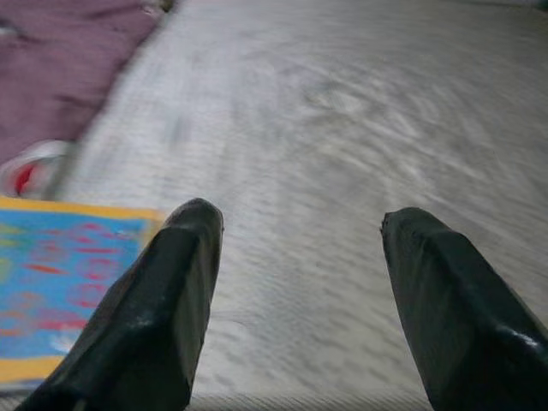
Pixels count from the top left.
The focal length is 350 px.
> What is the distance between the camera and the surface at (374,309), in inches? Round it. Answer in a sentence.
The surface at (374,309) is at a depth of 12 inches.
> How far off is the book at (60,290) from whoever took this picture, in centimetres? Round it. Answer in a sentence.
The depth of the book at (60,290) is 28 centimetres.
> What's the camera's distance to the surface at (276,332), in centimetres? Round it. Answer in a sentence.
The estimated depth of the surface at (276,332) from the camera is 29 centimetres.
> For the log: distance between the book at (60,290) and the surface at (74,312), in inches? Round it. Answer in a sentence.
As the crow flies, the book at (60,290) to the surface at (74,312) is 1 inch.
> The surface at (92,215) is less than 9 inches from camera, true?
no
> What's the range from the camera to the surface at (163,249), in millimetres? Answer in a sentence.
Seen from the camera, the surface at (163,249) lies at a depth of 70 millimetres.
